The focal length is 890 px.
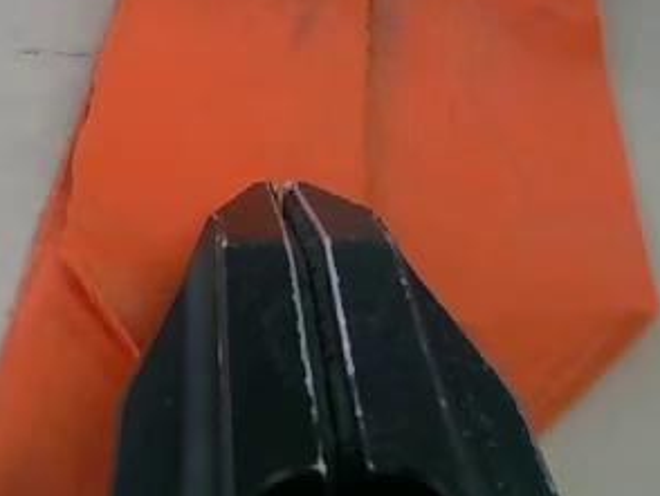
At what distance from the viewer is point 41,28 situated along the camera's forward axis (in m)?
0.119

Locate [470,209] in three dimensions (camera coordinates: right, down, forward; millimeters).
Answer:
(16, -5, 109)

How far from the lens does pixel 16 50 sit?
116 mm

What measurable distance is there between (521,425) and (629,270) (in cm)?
4.5

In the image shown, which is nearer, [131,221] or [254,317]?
[254,317]

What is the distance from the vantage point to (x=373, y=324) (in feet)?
0.228

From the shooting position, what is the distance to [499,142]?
0.376 ft

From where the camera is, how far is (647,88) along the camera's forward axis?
13.0 centimetres

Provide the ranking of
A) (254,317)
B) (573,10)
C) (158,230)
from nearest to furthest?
1. (254,317)
2. (158,230)
3. (573,10)

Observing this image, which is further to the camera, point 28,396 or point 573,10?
point 573,10

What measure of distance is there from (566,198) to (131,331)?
55 mm

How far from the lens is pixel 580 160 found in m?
0.115

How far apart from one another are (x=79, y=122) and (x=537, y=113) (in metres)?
0.059

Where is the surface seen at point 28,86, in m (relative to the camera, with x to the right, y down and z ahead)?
(-0.040, -0.021, 0.112)

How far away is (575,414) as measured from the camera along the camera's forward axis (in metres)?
0.096

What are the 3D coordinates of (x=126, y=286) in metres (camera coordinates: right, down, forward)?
(-0.022, 0.004, 0.093)

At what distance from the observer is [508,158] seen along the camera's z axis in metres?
0.113

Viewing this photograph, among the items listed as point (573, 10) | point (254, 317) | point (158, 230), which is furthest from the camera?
point (573, 10)

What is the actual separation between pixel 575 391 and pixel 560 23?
5.7 centimetres

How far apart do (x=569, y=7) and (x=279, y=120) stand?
0.050 meters

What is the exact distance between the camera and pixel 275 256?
77 mm

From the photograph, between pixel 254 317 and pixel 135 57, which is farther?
pixel 135 57
